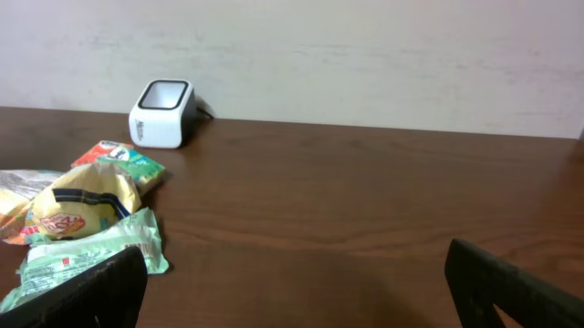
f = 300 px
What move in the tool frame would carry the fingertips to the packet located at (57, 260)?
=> Left by 20.9 centimetres, down by 11.8 centimetres, forward by 13.0 centimetres.
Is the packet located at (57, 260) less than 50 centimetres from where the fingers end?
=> Yes.
